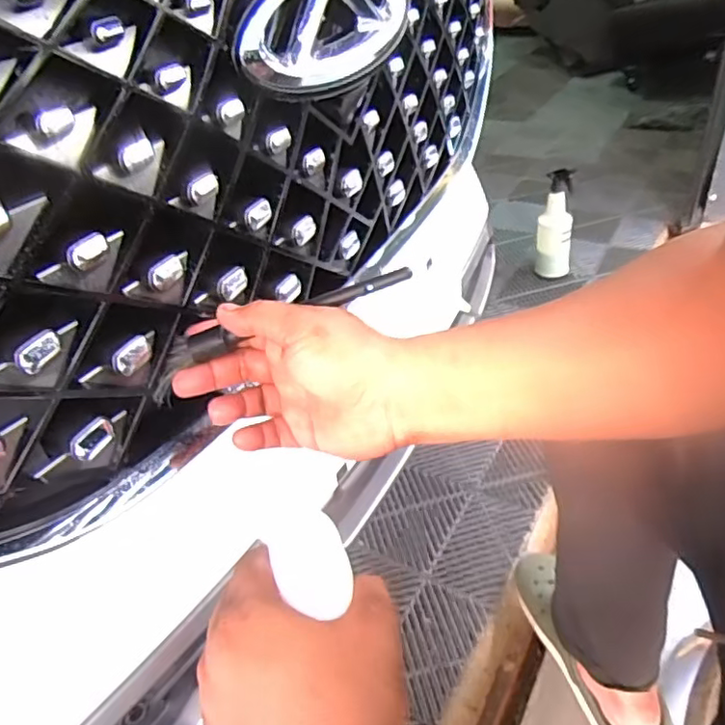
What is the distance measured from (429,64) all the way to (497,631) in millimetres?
808

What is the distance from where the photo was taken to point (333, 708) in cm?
24.3

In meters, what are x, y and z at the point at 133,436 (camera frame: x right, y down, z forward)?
(-0.162, 0.052, 0.424)

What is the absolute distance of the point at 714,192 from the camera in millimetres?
1866

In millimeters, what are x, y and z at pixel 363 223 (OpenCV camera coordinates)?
(1, -136, 586)

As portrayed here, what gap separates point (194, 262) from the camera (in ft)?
1.32

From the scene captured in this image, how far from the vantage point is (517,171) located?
233.0 cm

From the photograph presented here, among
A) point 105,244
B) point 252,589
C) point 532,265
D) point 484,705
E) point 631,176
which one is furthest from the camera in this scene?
point 631,176

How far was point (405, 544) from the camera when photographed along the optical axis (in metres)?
1.04

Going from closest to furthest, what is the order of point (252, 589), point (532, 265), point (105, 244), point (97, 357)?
point (252, 589) < point (105, 244) < point (97, 357) < point (532, 265)

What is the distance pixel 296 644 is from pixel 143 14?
1.092ft

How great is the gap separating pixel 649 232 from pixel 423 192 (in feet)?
4.74

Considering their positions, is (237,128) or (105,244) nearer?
(105,244)

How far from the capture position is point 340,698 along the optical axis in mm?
246

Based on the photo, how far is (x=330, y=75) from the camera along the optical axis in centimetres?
48.3

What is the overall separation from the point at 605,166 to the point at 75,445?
236.8 cm

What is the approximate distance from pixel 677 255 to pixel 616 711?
64.3 centimetres

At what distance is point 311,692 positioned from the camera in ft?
0.81

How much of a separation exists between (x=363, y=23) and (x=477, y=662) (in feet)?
2.81

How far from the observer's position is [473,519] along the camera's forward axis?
1.07 meters

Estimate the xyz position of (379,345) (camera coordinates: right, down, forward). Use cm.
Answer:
(1.0, -1.0, 35.4)

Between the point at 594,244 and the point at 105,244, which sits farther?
the point at 594,244

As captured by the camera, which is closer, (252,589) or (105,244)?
(252,589)
